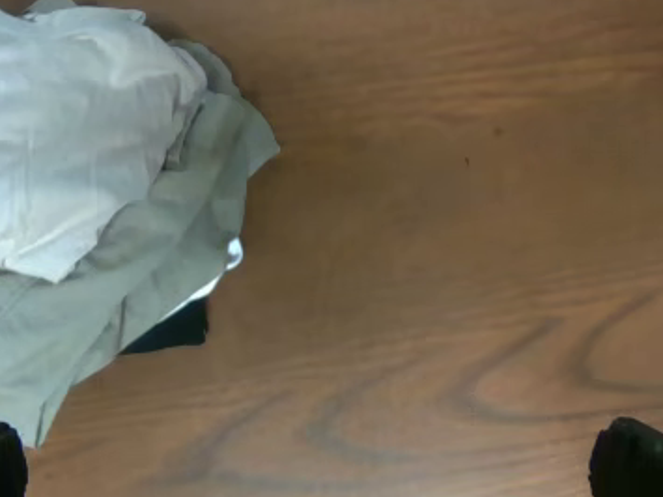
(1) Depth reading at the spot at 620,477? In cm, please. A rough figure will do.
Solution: 9 cm
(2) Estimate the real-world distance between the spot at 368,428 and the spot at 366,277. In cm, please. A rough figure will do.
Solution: 12 cm
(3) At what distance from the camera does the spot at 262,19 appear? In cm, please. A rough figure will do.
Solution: 54 cm
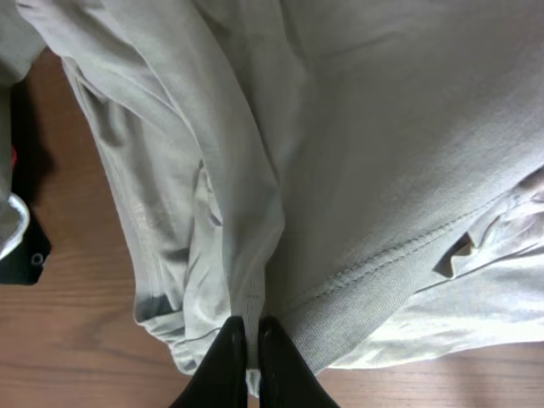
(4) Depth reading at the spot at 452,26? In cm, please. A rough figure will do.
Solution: 15 cm
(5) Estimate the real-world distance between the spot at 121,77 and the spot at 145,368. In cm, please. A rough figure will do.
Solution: 25 cm
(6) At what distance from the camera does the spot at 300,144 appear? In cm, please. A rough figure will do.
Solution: 17 cm
